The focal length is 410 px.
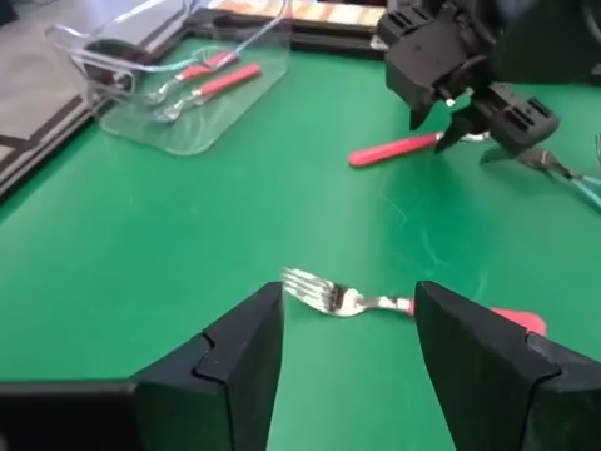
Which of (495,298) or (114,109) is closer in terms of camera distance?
(495,298)

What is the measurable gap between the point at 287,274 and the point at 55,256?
0.661 feet

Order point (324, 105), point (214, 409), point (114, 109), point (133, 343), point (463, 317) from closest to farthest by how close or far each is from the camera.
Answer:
point (214, 409) → point (463, 317) → point (133, 343) → point (114, 109) → point (324, 105)

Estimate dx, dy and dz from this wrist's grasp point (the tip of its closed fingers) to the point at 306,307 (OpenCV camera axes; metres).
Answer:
(-0.009, 0.042, 0.198)

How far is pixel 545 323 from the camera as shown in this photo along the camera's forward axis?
28.5cm

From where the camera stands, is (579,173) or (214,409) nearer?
(214,409)

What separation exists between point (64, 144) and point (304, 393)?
373mm

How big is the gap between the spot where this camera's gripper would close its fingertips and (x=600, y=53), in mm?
238

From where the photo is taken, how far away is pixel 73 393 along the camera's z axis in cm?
3.6

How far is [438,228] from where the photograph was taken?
1.153 ft

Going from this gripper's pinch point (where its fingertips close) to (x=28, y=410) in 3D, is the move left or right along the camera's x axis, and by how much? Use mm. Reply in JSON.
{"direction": "left", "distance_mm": 38}

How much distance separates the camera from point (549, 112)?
0.31m

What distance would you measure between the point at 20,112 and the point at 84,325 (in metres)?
2.24

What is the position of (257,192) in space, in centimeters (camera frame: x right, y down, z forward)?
(-4.1, -3.2, 39.4)

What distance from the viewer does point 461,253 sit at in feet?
1.09

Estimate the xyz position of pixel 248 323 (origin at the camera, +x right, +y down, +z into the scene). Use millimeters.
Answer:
(-10, 19, 79)

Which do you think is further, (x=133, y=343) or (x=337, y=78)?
(x=337, y=78)

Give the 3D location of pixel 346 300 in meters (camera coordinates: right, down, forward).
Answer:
(0.035, 0.056, 0.305)

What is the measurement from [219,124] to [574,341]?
39.6 centimetres

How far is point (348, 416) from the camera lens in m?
0.25

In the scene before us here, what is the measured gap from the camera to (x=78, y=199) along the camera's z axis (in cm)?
39.6

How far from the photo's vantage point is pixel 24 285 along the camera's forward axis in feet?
1.09

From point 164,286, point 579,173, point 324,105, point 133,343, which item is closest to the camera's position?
point 133,343

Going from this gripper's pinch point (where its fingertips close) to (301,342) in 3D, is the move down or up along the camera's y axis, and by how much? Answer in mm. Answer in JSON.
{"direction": "down", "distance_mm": 63}

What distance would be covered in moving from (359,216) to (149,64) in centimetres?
37.0

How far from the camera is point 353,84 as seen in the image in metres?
0.52

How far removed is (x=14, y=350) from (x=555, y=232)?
0.44 meters
